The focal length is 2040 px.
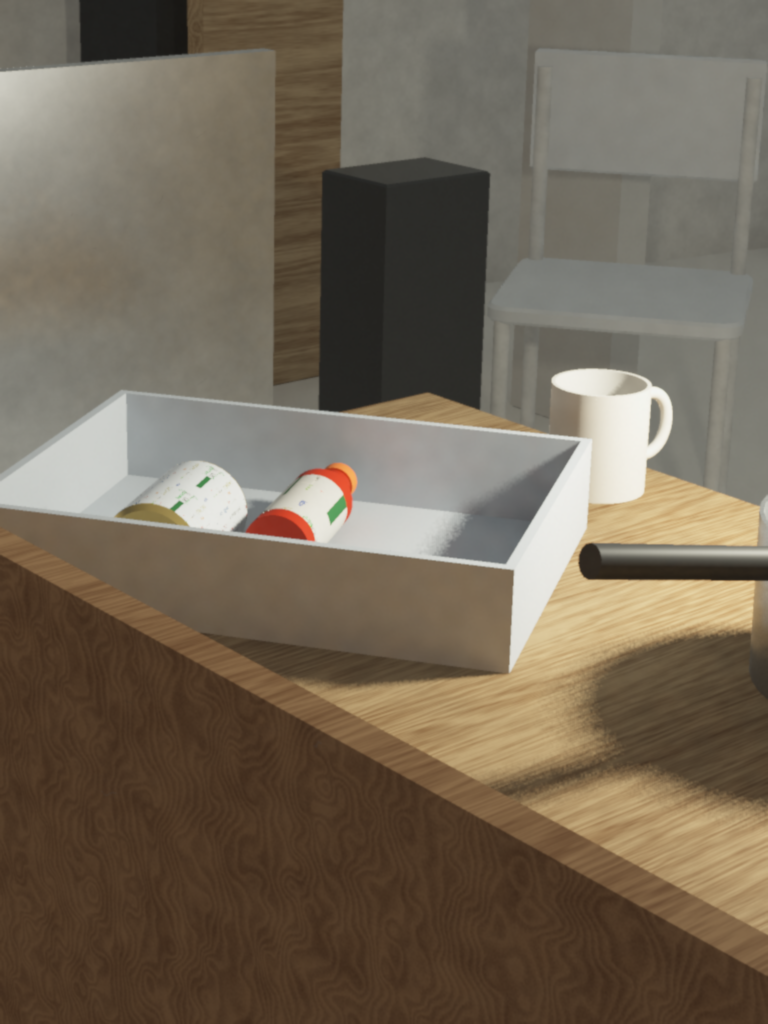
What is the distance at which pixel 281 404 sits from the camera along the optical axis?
452.1 cm

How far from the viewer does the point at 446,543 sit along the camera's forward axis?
159.4 cm

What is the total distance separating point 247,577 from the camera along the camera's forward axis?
4.594 ft

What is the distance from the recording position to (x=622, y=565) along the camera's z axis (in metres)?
1.196

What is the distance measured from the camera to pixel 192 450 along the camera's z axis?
1.707 meters

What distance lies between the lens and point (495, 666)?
1372 millimetres

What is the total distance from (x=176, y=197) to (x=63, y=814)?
115.2cm

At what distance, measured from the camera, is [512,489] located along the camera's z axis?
5.389 feet

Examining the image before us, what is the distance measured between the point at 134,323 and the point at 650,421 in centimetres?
254.7

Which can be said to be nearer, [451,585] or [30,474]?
[451,585]

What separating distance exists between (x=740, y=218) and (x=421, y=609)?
2533 mm

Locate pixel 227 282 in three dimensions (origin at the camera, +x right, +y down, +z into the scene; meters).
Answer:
(-0.163, -0.239, 2.129)

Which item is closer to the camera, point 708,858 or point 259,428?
point 708,858

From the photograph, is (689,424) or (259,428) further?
(689,424)

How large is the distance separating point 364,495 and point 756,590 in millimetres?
424

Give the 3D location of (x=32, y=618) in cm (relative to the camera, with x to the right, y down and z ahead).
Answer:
(-17.0, 5.2, 98.8)

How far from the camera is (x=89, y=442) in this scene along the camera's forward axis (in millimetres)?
1641
